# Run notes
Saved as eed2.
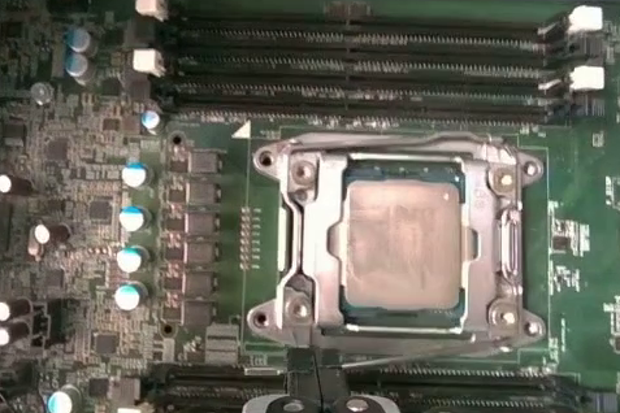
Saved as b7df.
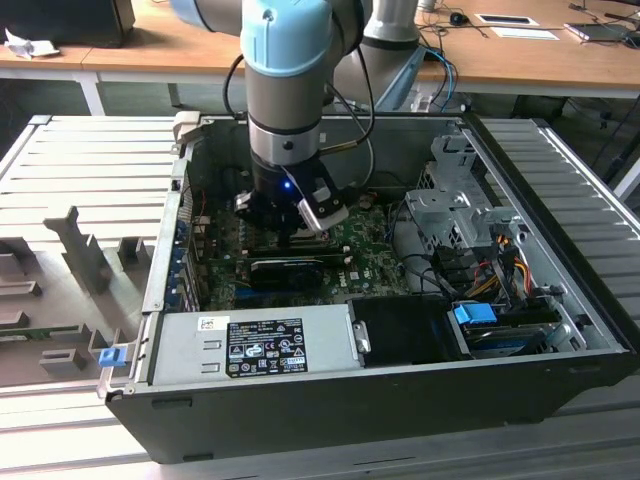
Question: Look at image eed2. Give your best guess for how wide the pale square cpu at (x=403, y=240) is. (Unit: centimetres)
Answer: 4.1

